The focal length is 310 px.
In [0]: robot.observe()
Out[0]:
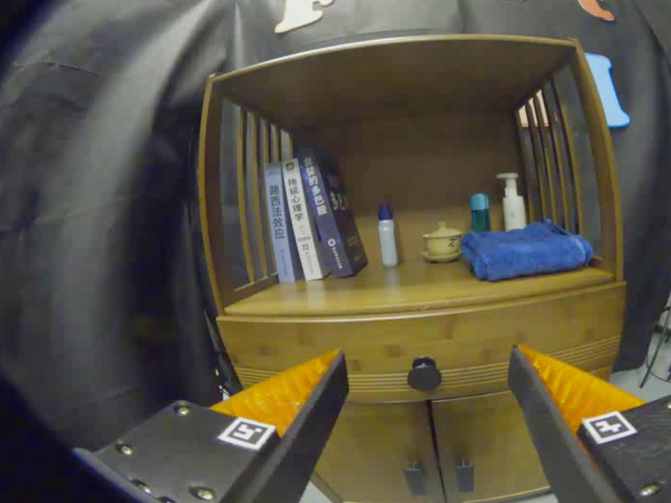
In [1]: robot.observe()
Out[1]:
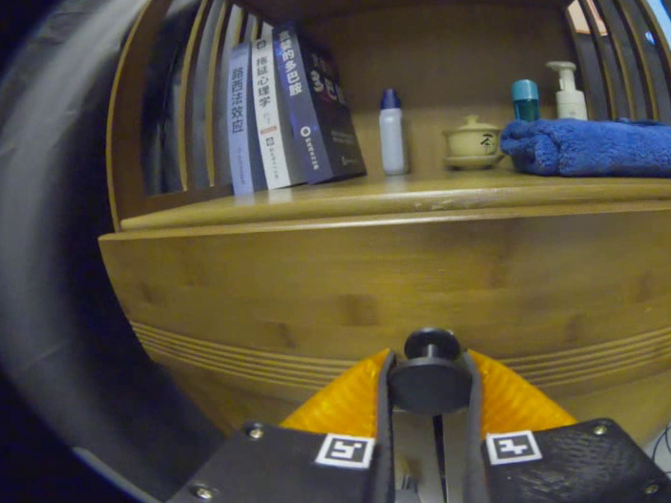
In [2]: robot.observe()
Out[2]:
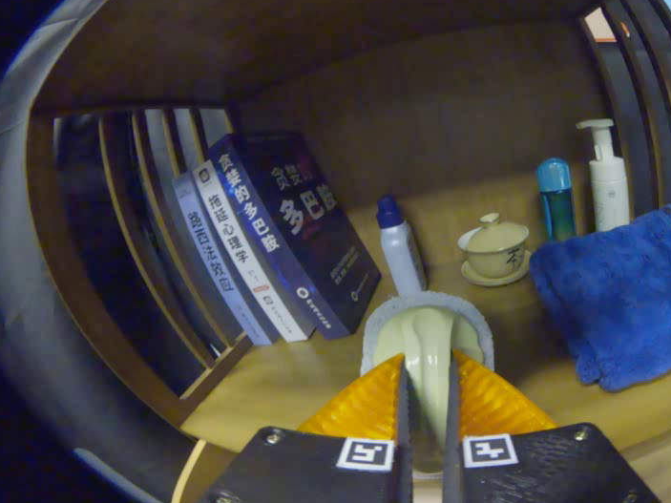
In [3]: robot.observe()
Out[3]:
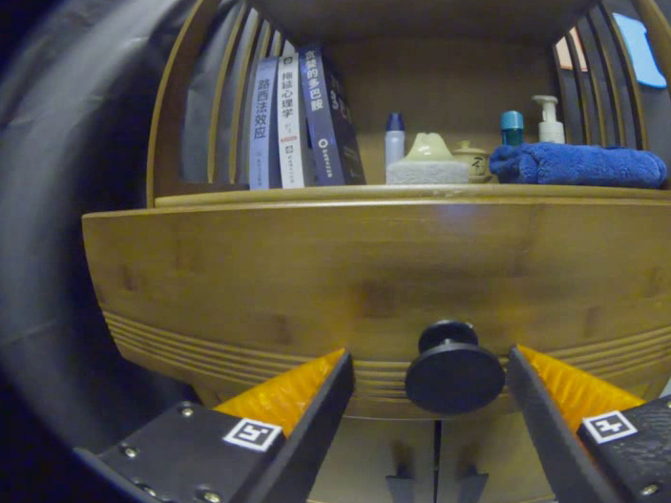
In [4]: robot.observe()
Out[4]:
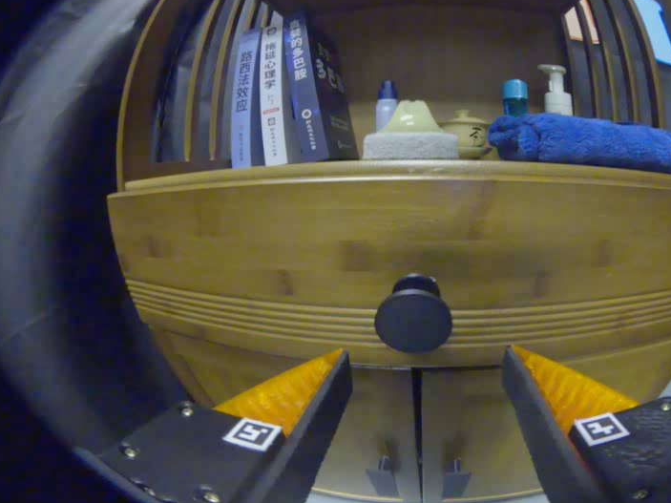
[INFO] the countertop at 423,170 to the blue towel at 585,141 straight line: 149 mm.
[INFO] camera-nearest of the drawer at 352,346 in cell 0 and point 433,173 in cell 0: The drawer at 352,346 in cell 0.
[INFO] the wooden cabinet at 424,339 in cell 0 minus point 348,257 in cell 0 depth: -230 mm.
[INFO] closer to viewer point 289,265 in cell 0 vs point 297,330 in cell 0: Point 297,330 in cell 0.
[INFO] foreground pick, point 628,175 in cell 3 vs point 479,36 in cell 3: Point 628,175 in cell 3.
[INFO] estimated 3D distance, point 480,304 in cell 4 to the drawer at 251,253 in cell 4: 149 mm.
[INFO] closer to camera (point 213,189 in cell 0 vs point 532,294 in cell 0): Point 532,294 in cell 0.
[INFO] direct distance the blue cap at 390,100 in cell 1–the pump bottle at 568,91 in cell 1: 261 mm.
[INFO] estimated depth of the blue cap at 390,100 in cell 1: 379 mm.
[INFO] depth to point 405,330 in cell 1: 156 mm.
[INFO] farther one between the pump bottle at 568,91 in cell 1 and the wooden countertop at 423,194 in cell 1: The pump bottle.
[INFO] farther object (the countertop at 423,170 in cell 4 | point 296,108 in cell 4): Point 296,108 in cell 4.
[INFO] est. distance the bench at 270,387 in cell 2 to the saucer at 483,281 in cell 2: 268 mm.
